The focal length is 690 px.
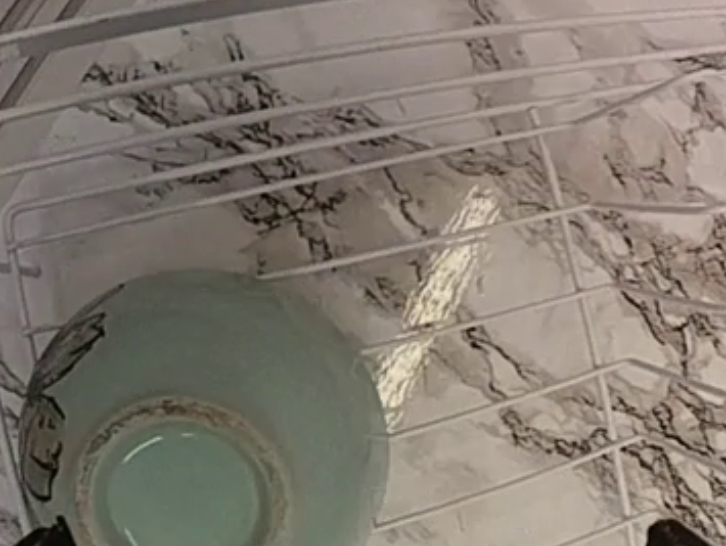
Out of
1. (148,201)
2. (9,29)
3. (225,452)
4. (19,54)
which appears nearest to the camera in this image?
(19,54)

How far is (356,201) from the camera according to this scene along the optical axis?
0.847ft

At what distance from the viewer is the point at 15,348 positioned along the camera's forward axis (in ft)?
0.76

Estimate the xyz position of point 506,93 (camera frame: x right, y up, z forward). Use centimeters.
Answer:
(5.9, 7.3, 27.3)

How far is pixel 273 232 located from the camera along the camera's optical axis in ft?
0.82

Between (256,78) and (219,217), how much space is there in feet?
0.18

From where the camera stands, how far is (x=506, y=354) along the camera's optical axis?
0.26m

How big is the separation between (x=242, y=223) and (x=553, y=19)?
16.1cm

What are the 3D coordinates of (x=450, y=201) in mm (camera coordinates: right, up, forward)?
(34, 28, 265)

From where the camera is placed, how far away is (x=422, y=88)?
0.875 feet

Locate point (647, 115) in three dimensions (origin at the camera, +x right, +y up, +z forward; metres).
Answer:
(0.127, 0.068, 0.285)

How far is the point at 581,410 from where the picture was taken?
0.876 ft

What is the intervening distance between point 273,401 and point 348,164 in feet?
0.38

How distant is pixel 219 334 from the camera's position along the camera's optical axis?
178mm

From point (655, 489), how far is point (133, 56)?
279 mm

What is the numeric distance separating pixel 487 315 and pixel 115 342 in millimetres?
144

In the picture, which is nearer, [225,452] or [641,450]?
[225,452]

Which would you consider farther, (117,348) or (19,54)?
(117,348)

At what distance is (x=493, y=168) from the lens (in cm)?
26.9

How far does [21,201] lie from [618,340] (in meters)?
0.24

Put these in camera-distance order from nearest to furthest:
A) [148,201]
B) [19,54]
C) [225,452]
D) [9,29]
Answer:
[19,54], [225,452], [148,201], [9,29]

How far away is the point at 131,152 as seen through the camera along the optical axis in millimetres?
244

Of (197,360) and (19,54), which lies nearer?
(19,54)
